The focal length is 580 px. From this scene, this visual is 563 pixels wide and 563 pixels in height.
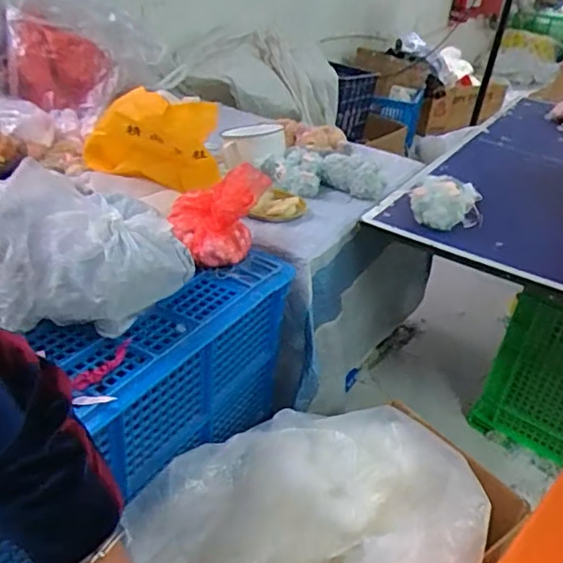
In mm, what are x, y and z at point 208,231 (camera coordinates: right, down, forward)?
(-111, -76, 891)

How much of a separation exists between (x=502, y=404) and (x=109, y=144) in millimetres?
1019

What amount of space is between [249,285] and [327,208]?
362 millimetres

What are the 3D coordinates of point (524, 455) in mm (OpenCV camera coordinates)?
(555, 398, 1333)

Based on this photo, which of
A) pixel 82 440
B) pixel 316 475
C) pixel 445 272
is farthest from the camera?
pixel 445 272

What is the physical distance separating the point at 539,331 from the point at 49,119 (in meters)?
1.07

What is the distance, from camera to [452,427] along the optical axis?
1.42 m

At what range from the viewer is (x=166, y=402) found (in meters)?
0.75

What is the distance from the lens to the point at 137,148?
3.390 ft

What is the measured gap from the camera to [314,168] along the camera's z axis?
3.999ft

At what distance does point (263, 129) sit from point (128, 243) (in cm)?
57.9

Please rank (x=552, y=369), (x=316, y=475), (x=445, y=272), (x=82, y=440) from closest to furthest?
(x=82, y=440)
(x=316, y=475)
(x=552, y=369)
(x=445, y=272)

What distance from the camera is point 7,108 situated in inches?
40.66

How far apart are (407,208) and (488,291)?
0.74m

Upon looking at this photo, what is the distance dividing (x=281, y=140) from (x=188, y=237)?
405 millimetres

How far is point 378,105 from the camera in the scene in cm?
260.4

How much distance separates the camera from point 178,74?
1.47 meters

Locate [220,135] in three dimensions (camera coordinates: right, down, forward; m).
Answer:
(-0.128, -0.307, 1.231)

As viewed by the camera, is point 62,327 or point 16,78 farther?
point 16,78

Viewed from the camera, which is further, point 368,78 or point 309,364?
point 368,78

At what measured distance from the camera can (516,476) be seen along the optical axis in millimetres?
1319

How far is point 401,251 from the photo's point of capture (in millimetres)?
1402

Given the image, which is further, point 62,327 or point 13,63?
point 13,63
